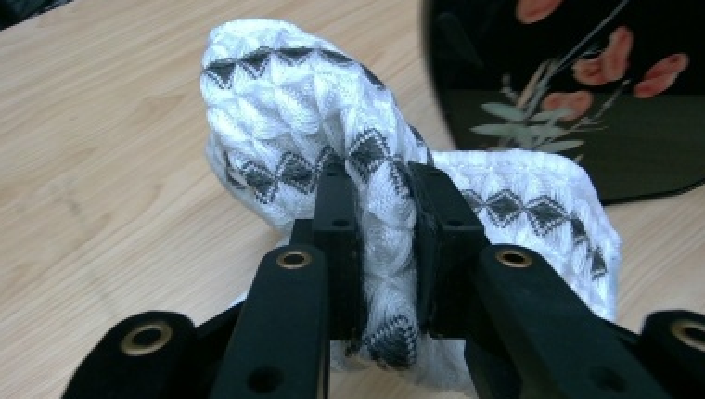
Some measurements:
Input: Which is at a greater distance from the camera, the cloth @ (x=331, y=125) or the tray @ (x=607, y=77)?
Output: the tray
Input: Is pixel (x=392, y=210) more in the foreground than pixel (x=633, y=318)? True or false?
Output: true
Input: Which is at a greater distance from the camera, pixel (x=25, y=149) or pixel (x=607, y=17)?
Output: pixel (x=25, y=149)
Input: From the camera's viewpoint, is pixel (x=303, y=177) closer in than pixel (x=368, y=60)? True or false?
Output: true
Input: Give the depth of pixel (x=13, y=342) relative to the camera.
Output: approximately 7.7in
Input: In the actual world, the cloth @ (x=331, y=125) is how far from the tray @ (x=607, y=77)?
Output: approximately 4.5in
